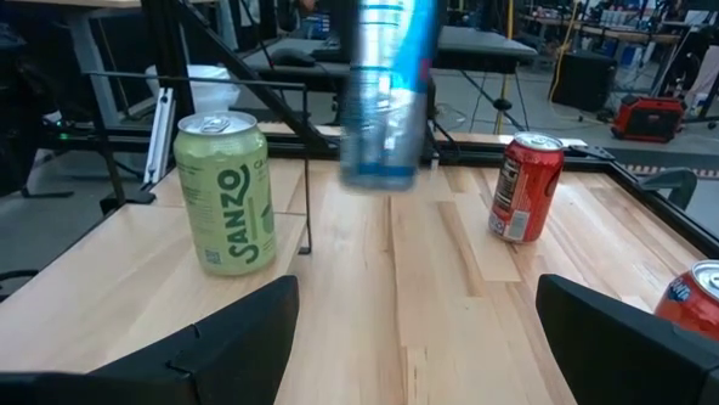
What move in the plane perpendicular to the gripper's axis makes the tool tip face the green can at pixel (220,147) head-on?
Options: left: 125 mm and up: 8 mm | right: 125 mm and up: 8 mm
left: 125 mm and up: 8 mm
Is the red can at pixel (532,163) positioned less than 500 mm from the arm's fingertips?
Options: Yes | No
Yes
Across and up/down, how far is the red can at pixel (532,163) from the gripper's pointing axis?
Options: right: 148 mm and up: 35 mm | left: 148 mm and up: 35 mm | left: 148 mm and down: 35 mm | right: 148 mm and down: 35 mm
right: 148 mm and down: 35 mm
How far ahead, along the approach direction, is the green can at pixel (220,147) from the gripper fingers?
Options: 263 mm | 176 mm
176 mm
